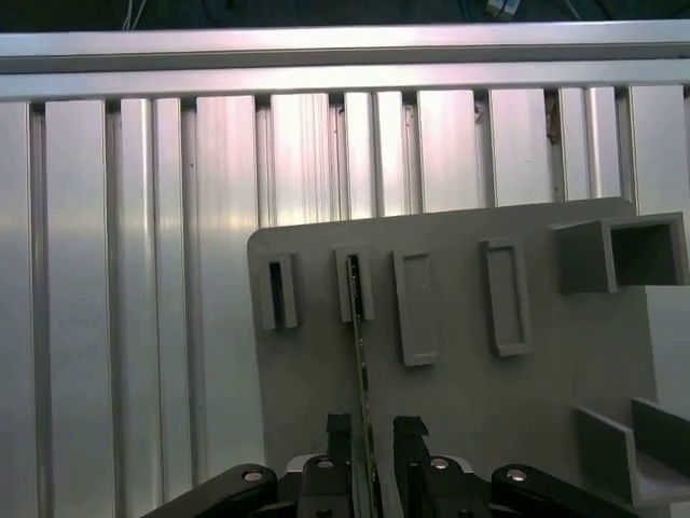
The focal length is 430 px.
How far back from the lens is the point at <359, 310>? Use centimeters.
about 21.0 cm

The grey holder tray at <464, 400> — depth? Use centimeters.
about 21.9 cm

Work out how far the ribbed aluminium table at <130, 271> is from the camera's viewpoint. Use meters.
about 0.224 m

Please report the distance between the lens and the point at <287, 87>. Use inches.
about 9.0 in

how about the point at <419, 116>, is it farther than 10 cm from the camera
yes

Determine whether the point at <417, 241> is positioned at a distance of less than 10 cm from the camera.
no

